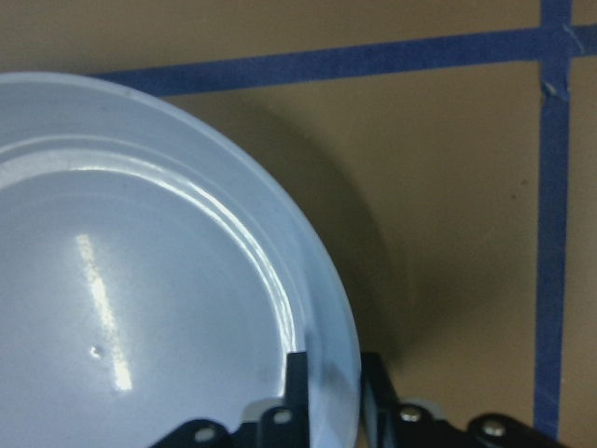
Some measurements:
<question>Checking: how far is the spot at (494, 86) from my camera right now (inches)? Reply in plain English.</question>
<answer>The estimated depth of the spot at (494, 86) from the camera is 5.7 inches.</answer>
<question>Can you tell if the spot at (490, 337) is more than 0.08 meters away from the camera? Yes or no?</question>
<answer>Yes.</answer>
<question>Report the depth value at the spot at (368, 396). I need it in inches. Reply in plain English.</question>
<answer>In this image, the depth of the spot at (368, 396) is roughly 5.2 inches.</answer>
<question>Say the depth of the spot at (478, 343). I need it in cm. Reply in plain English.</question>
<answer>In camera coordinates, the spot at (478, 343) has a depth of 16.2 centimeters.</answer>
